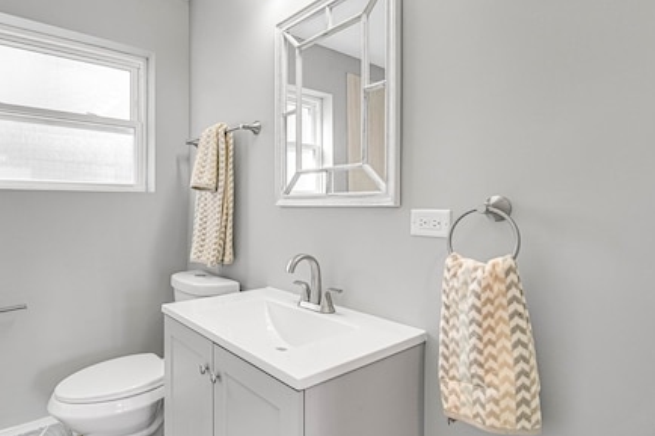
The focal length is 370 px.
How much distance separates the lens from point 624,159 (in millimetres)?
859

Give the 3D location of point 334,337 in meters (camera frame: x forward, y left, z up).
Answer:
(1.15, -0.01, -0.36)

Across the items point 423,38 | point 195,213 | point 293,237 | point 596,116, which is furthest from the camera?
point 195,213

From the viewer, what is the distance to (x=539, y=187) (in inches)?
38.2

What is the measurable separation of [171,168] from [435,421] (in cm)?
191

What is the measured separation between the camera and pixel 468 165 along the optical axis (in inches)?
42.8

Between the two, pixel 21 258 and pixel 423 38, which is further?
pixel 21 258

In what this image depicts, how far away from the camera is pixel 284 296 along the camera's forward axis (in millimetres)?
1597

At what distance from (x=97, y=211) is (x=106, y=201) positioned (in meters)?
0.07

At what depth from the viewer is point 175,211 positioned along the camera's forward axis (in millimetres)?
2257

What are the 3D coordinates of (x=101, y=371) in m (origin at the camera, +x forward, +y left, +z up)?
(1.65, 1.05, -0.71)

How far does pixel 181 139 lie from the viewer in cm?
225

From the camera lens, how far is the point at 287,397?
874 mm

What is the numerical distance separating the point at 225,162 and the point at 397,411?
1.36 meters

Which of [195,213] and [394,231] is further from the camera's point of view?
[195,213]

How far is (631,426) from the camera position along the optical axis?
0.89 metres

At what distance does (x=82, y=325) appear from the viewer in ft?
6.24

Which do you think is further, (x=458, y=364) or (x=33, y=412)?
(x=33, y=412)

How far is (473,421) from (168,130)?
6.87 ft

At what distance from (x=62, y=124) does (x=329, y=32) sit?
5.10 feet

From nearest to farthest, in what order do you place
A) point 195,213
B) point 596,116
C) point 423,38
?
point 596,116
point 423,38
point 195,213

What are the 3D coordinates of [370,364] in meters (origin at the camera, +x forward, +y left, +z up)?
(1.01, -0.10, -0.38)

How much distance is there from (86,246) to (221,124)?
996mm
